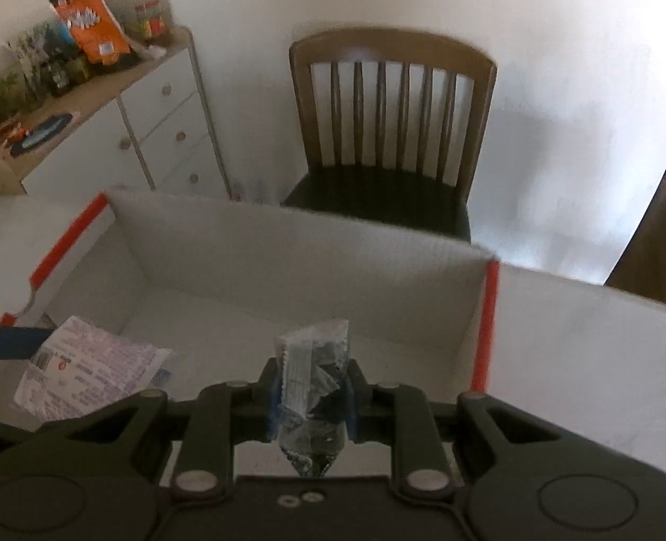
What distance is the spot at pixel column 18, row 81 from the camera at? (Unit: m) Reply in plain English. I'd estimate 0.549 metres.
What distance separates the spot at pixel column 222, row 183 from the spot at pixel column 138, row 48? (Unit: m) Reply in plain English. Estimated: 0.477 metres.
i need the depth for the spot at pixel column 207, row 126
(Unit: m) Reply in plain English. Looks like 0.944 metres.
